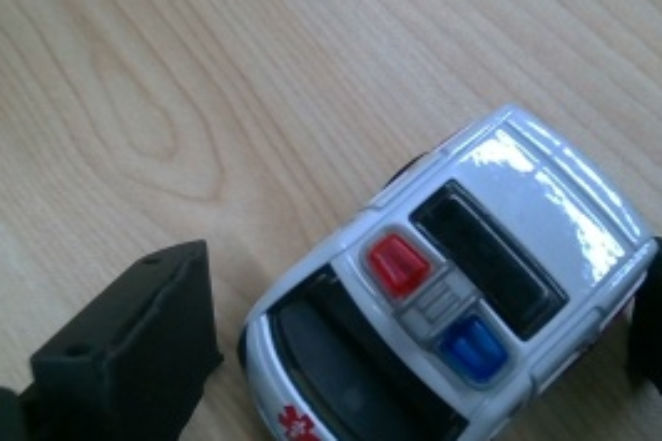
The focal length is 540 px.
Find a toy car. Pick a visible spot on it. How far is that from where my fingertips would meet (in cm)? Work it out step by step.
Where the fingertips would meet: pixel (417, 260), depth ~ 11.2 cm
Toy car: pixel (429, 320), depth ~ 6.2 cm
Forward = object depth - fingertip depth = 6.2 - 11.2 = -5.0 cm
Right of the fingertips ~ -0.3 cm
Down from the fingertips ~ 0.4 cm
Straight-line distance = sqrt(forward**2 + right**2 + down**2) = sqrt((-5.0)**2 + (-0.3)**2 + 0.4**2) = 5.0 cm
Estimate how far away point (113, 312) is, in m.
0.067
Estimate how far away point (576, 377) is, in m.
0.101
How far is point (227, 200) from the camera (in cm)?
11.0
